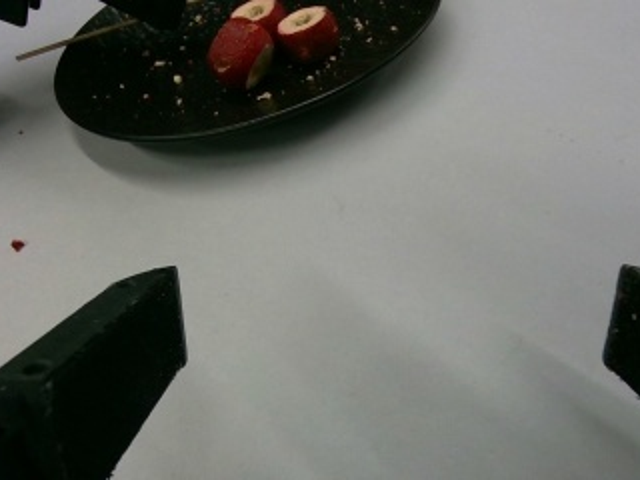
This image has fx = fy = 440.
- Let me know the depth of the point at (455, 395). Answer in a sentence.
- From the lens, the point at (455, 395) is about 11.5 cm away.
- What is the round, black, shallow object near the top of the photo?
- It is a black plate.
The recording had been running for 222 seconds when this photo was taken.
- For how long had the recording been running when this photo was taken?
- The recording had been running for 222 seconds.
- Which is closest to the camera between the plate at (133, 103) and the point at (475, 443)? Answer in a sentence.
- Looking at the plate at (133, 103) and the point at (475, 443), what sits nearer the lens is the point at (475, 443).
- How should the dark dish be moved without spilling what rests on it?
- It should be gripped firmly by the rim and kept level while being moved slowly.
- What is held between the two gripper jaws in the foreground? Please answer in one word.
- Nothing
